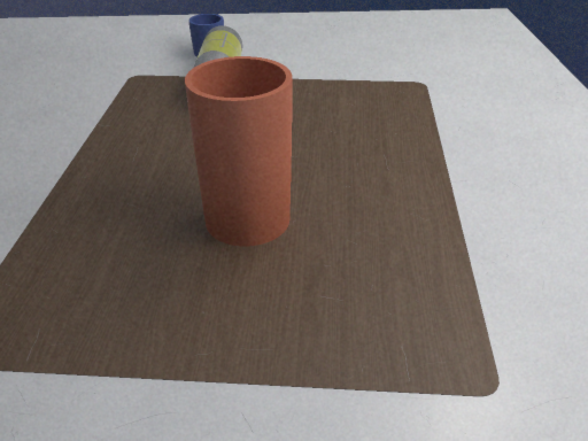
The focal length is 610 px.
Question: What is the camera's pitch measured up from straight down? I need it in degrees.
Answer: 53 deg

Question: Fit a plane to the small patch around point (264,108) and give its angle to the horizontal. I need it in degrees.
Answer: 89 deg

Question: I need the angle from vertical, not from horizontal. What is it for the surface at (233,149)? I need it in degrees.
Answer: 1 deg

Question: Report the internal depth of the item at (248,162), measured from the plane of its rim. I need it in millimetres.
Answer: 113 mm

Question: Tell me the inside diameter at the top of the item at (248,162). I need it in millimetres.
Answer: 63 mm

